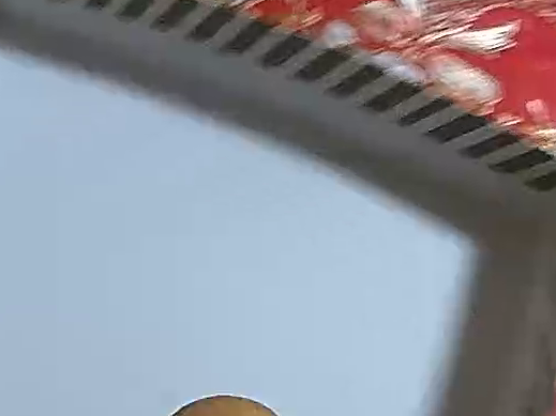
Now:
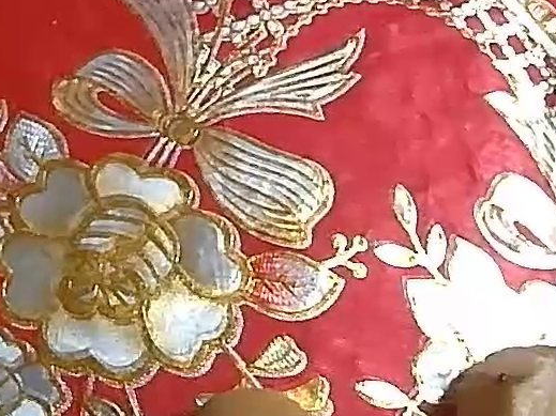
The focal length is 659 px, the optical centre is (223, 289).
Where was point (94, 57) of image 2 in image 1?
out of view
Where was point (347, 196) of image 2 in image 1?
out of view
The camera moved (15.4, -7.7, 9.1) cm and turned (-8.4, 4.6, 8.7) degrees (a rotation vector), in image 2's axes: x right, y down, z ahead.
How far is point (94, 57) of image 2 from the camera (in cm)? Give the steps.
In image 1: out of view, so can't triangulate
Depth ≈ 15.0 cm
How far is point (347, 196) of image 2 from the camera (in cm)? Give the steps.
In image 1: out of view, so can't triangulate
Depth ≈ 14.9 cm
